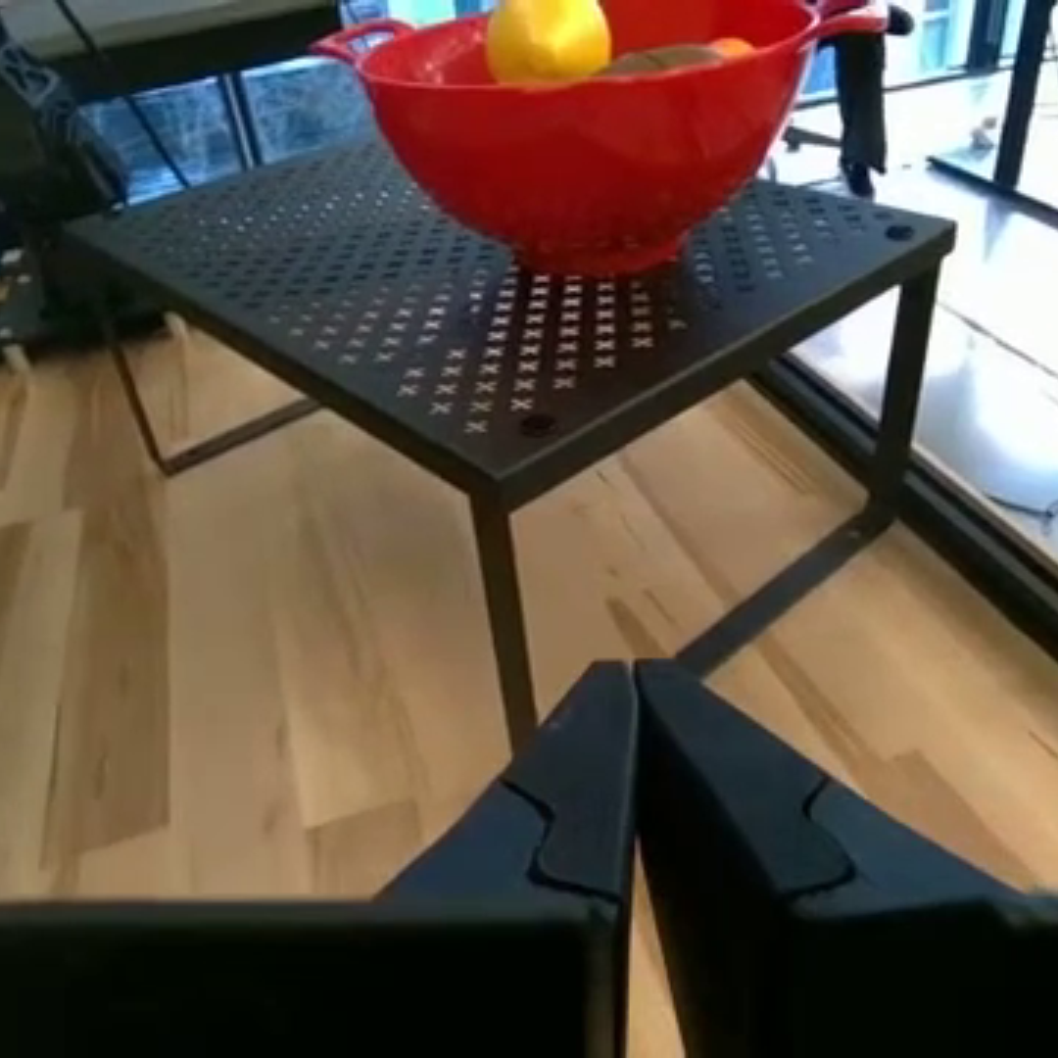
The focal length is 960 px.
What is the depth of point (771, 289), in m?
0.31
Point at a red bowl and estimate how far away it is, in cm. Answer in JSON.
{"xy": [583, 166], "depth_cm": 27.3}
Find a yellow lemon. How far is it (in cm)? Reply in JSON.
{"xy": [524, 42], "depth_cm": 31.1}
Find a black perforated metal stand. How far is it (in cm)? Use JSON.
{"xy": [506, 368], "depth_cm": 28.3}
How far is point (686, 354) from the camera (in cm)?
28.0
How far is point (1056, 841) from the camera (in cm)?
29.2
